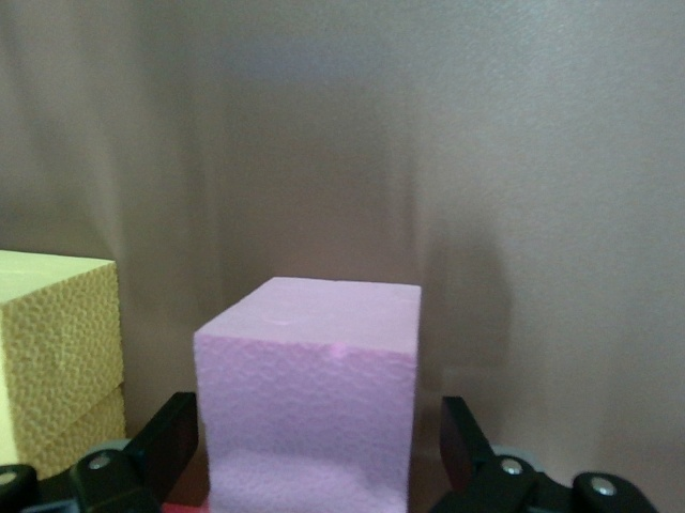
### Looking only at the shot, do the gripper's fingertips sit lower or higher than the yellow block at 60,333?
Lower

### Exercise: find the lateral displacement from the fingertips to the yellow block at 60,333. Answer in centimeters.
Left 9.5 cm

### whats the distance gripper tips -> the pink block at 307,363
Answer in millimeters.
Around 69 mm

